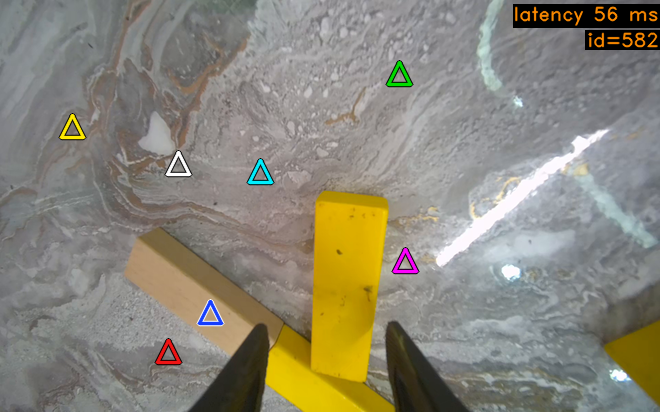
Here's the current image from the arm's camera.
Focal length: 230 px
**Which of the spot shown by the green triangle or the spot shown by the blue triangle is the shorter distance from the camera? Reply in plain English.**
The spot shown by the green triangle sits closer.

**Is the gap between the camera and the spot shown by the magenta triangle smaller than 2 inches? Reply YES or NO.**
NO

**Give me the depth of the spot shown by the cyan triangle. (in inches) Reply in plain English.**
That's 4.4 inches.

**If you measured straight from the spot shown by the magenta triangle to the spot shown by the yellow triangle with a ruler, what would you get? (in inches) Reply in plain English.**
About 7.4 inches, straight-line.

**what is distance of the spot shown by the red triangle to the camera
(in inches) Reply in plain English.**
Roughly 6.5 inches.

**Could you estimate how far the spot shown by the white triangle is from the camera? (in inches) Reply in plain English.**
Close to 4.7 inches.

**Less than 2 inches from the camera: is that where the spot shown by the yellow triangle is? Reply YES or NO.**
NO

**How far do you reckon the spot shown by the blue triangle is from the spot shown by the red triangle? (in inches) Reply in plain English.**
That's roughly 3.1 inches.

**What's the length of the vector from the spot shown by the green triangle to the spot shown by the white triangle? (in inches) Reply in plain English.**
The distance is about 4.4 inches.

